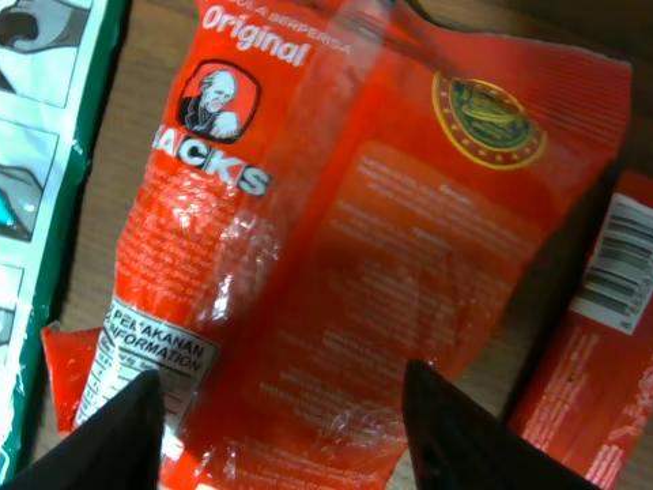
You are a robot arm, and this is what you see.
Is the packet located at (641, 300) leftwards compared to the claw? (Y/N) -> N
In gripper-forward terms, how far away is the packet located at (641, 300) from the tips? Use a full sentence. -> To be level with the packet located at (641, 300), the gripper must still advance 2.2 centimeters.
